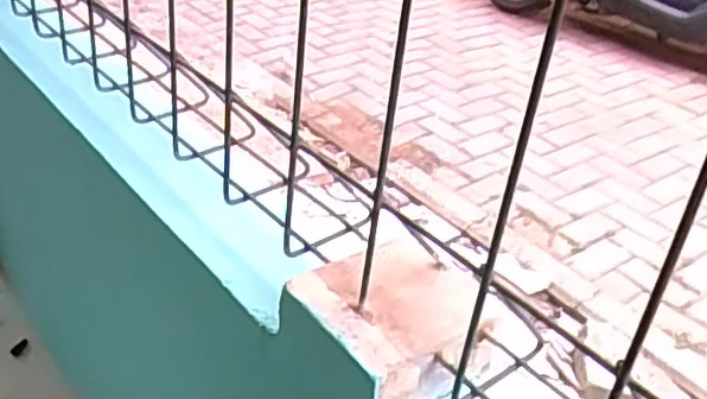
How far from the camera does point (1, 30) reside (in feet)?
3.484

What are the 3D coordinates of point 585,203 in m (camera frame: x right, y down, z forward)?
(0.725, 0.013, 2.361)

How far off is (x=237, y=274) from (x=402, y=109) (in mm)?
2019

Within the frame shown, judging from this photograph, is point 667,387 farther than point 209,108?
Yes

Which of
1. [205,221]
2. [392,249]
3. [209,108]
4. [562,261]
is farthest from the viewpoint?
[562,261]

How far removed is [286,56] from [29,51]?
186.1 cm

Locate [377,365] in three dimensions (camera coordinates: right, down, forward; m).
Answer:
(0.017, 0.117, 0.527)

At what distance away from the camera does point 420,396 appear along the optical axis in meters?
0.561

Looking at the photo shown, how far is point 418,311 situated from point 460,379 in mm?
69

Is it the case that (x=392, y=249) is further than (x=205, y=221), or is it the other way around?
(x=205, y=221)

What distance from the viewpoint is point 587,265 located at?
207.9 centimetres

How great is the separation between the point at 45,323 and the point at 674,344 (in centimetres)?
140.5

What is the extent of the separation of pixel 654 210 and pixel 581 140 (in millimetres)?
341

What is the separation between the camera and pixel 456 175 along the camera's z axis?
94.86 inches

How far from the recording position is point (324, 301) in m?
0.574

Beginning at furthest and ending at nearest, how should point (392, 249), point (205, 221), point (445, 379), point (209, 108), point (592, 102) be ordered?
1. point (592, 102)
2. point (209, 108)
3. point (205, 221)
4. point (392, 249)
5. point (445, 379)

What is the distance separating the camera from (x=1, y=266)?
1.424m

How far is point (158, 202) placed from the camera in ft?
2.552

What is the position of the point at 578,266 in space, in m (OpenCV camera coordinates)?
(0.622, 0.186, 2.089)

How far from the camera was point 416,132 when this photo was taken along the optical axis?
252.7 centimetres

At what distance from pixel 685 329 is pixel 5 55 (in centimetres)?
162.5

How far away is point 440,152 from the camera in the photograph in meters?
2.525

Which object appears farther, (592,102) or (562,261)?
(592,102)
